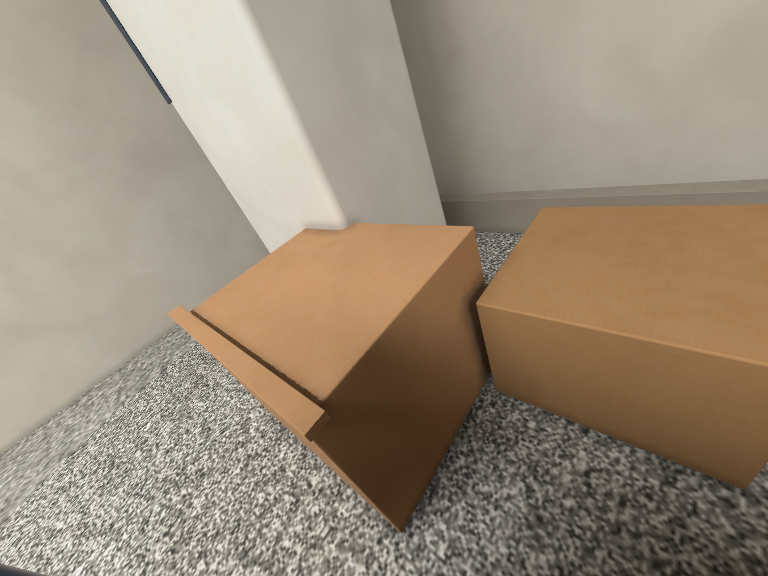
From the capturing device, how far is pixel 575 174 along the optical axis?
1.339m

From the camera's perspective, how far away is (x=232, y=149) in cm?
106.8

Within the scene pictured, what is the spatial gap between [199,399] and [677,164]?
2120 millimetres

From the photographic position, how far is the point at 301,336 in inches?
23.45

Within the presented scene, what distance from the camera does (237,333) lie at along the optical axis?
689 millimetres

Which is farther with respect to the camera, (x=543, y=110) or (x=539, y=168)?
(x=539, y=168)

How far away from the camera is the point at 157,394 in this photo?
1.453 m

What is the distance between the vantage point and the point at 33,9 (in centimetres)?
136.4

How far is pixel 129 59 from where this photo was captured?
1.614 meters

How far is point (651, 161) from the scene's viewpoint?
1.155 meters

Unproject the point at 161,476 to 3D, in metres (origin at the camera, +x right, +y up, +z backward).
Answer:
(-0.780, -0.661, -1.059)

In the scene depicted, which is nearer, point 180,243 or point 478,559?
point 478,559

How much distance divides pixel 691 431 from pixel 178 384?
5.940 feet

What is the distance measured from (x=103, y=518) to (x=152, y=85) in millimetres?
2061

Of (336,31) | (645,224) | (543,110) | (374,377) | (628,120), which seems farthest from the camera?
(543,110)

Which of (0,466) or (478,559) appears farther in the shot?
(0,466)

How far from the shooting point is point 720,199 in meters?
0.957

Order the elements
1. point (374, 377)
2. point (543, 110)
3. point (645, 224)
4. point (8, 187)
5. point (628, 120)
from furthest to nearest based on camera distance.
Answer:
point (8, 187)
point (543, 110)
point (628, 120)
point (645, 224)
point (374, 377)

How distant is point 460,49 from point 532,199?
28.27 inches

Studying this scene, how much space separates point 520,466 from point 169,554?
3.212 feet

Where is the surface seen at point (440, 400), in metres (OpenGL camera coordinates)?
(0.135, -0.269, -0.721)

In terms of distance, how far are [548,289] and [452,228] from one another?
251 millimetres

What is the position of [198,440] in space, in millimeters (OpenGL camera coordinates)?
(-695, -571, -1131)
